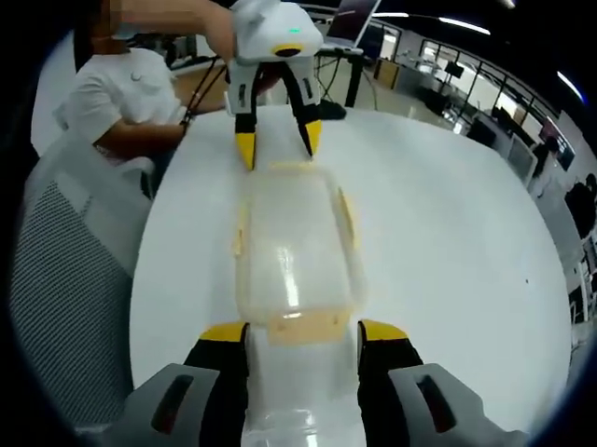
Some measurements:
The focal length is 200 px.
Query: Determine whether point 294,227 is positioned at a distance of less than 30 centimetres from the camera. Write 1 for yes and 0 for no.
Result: 1
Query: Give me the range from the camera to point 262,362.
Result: around 12.7 centimetres
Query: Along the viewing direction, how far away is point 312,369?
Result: around 12.7 centimetres
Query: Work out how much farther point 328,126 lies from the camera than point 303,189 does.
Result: around 10.2 centimetres
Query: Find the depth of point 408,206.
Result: around 23.1 centimetres
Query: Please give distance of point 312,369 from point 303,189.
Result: around 18.8 centimetres
